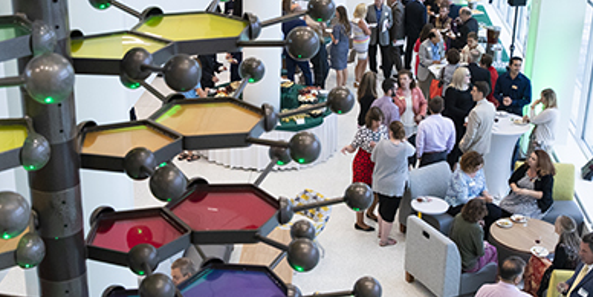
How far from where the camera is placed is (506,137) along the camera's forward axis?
8732 mm

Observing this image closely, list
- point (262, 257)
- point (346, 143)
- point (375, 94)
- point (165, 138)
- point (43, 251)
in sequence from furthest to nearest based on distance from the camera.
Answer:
point (346, 143)
point (375, 94)
point (262, 257)
point (165, 138)
point (43, 251)

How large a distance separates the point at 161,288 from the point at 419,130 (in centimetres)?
705

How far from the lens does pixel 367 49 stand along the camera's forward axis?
502 inches

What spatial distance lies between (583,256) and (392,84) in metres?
3.66

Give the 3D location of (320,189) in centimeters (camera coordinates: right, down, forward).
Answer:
(27, 47, 934)

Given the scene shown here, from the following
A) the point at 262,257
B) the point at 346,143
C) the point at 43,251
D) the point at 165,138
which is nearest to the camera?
the point at 43,251

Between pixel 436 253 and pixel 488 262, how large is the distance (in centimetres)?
56

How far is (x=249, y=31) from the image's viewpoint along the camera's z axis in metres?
1.78

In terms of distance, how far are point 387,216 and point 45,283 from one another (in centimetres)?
641

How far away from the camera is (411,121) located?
9507 millimetres

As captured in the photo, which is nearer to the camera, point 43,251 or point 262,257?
point 43,251

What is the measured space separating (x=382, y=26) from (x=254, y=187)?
10383mm

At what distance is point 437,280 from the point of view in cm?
699

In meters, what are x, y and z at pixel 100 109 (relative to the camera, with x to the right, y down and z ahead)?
(-1.00, -0.20, 4.03)

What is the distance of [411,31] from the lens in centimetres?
1275

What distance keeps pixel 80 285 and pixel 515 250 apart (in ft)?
19.1

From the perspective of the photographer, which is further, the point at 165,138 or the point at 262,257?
the point at 262,257

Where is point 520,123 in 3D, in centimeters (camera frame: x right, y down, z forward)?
(248, -28, 904)

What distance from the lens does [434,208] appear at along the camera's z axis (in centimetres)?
764

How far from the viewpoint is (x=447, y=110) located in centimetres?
921

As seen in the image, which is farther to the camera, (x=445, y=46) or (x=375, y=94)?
(x=445, y=46)

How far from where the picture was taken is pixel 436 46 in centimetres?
1082
